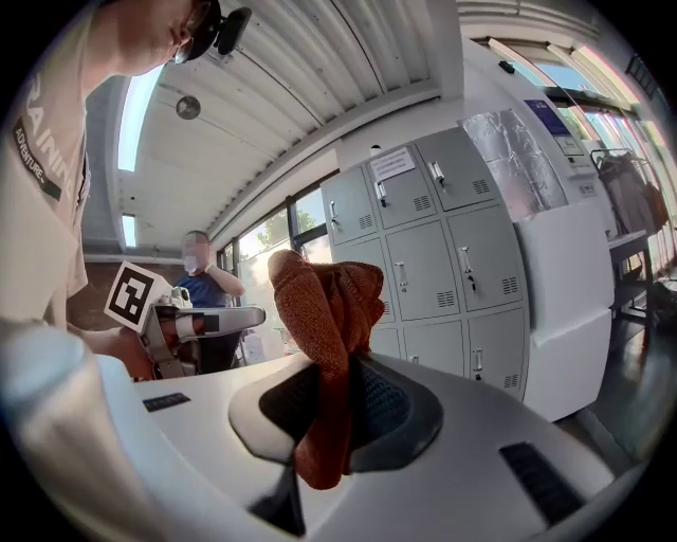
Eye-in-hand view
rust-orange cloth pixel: (324,317)
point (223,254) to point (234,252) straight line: 76.6cm.
